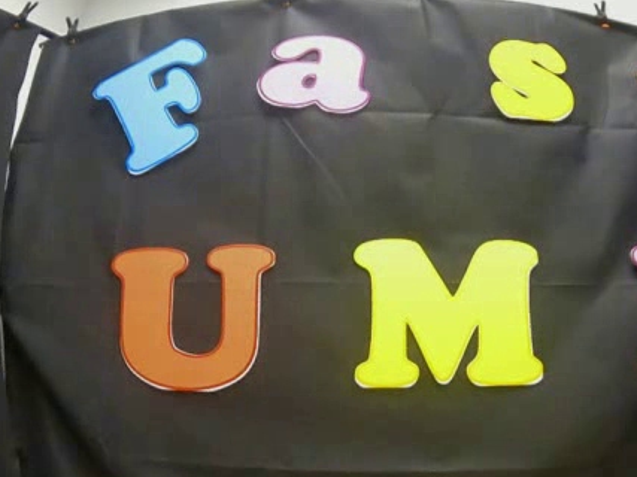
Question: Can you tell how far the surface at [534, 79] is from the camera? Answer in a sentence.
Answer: Along the camera's viewing axis, the surface at [534, 79] is 890 mm out.

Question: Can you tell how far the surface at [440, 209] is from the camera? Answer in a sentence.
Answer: Along the camera's viewing axis, the surface at [440, 209] is 826 mm out.

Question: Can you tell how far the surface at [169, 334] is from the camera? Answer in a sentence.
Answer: Along the camera's viewing axis, the surface at [169, 334] is 786 mm out.

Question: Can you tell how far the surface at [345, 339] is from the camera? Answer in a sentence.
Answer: Along the camera's viewing axis, the surface at [345, 339] is 768 mm out.

